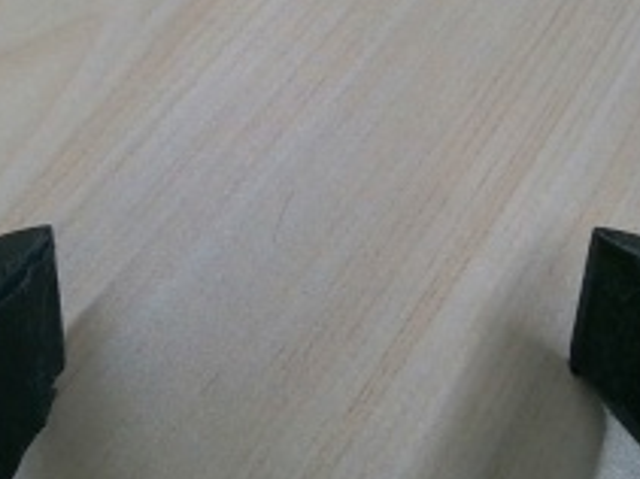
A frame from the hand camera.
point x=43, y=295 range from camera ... 8 centimeters
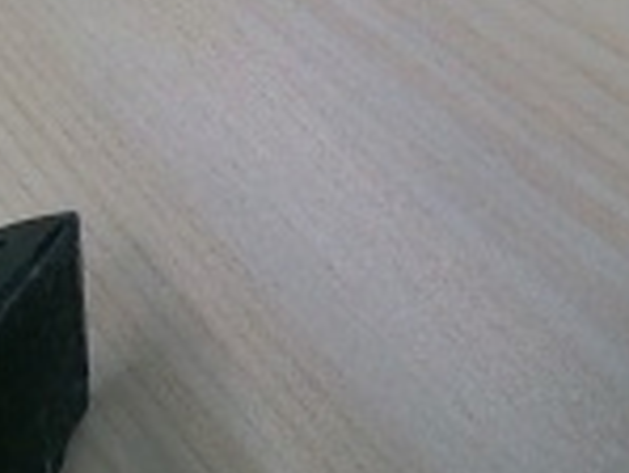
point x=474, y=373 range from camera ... 11 centimeters
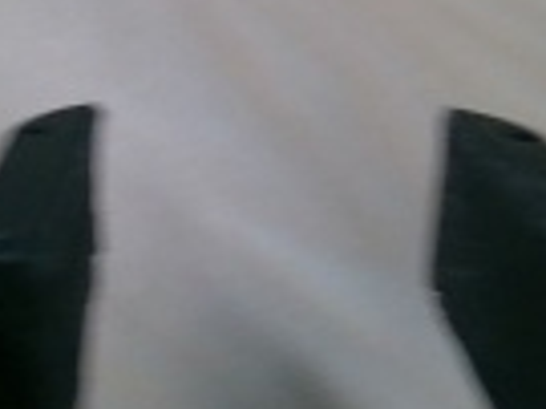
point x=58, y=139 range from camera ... 9 centimeters
